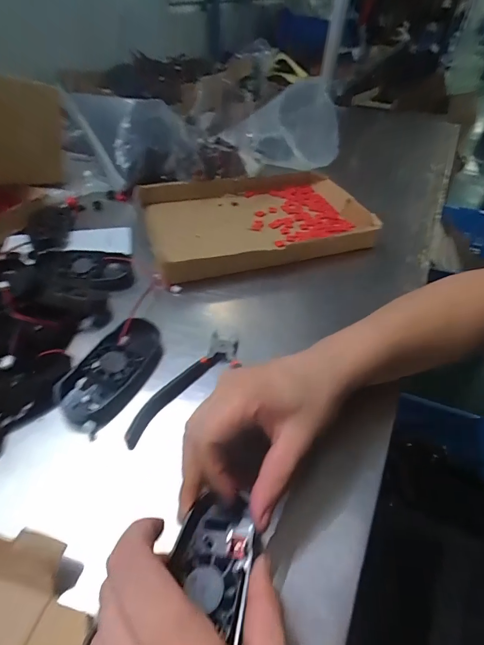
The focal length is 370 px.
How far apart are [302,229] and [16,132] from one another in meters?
0.582

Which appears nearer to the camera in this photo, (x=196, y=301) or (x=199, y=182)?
(x=196, y=301)

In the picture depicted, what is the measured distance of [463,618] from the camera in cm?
47.7

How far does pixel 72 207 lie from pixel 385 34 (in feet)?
7.515

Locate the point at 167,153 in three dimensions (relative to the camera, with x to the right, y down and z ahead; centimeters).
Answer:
(-13.5, -30.6, 66.8)

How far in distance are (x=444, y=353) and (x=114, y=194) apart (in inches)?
21.92

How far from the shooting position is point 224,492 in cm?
23.1

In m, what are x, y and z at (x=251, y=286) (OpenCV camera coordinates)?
(0.013, -0.045, 0.463)

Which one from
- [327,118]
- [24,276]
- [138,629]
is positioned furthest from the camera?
[327,118]

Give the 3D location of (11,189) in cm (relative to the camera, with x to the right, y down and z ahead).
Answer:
(-34.2, -19.8, 55.0)

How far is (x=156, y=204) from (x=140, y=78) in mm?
519

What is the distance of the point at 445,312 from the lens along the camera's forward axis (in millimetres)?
337

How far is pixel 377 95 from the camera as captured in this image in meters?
2.032

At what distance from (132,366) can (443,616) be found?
52.0cm

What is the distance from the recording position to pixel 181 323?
41.2 centimetres

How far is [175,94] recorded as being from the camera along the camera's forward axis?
92.1 cm

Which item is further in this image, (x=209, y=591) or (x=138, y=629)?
(x=209, y=591)

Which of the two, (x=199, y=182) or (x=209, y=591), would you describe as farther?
(x=199, y=182)

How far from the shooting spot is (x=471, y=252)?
187.8 centimetres

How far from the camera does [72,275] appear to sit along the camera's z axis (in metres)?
0.442

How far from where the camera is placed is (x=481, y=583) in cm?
48.9

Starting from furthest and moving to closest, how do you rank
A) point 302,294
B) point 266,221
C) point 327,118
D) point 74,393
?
point 327,118 > point 266,221 > point 302,294 > point 74,393
